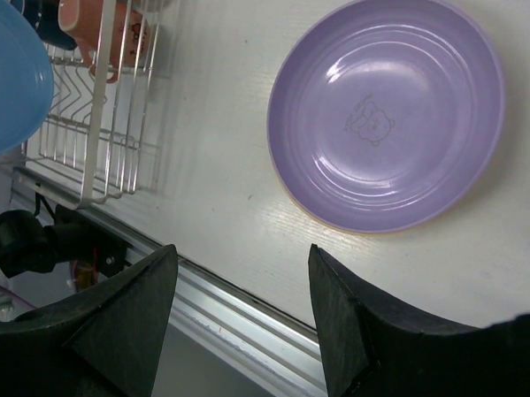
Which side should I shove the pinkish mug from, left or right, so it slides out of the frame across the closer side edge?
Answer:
Right.
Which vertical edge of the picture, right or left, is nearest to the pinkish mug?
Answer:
Left.
